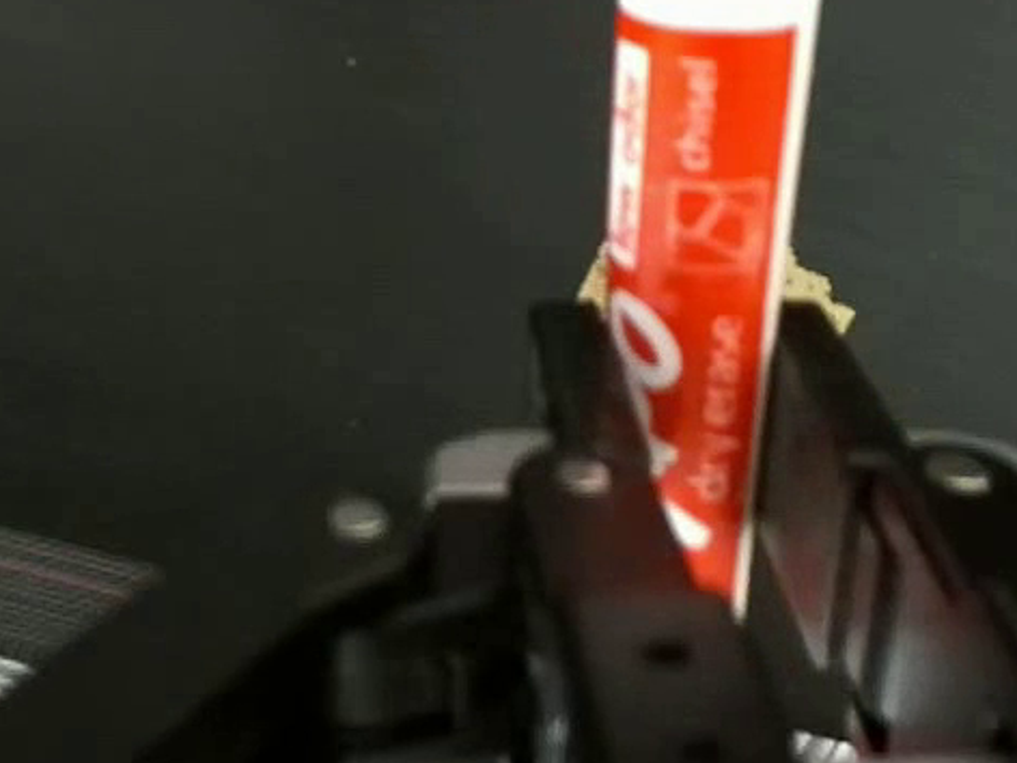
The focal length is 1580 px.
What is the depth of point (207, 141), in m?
0.260
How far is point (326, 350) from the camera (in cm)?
28.1
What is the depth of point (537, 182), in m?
0.274
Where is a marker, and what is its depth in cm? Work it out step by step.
Position in the image: (733, 102)
Endpoints: (608, 199), (792, 223)
Size in pixels = sqrt((792 - 608)^2 + (223 - 199)^2) = 186 px
True size ≈ 1.7 cm
Distance = focal length * true size / size in pixels = 1580 * 1.7 / 186 = 14.4 cm
